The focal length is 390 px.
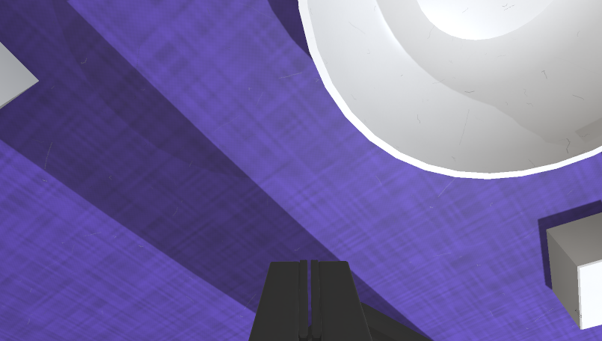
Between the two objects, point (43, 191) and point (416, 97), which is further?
point (43, 191)

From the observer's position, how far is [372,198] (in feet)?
0.759

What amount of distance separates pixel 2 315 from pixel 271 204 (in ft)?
0.716

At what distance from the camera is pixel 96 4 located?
169 mm

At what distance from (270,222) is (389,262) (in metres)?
0.087

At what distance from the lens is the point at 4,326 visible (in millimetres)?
285

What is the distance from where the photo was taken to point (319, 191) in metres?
0.227

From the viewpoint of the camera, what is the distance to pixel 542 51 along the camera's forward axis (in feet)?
0.584

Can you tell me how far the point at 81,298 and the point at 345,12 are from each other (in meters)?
0.258

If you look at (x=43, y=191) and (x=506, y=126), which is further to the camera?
(x=43, y=191)

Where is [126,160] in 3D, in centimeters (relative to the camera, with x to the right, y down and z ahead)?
(-9.6, -0.5, 21.2)

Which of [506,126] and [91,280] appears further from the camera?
[91,280]

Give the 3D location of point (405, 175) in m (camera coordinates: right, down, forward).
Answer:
(0.060, 0.003, 0.223)

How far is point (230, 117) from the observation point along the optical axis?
0.200 meters

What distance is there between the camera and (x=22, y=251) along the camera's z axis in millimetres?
246

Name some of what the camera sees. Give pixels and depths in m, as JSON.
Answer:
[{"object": "box", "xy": [586, 268], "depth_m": 0.222}]

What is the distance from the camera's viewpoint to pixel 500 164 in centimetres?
16.9

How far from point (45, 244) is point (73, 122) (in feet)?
0.309
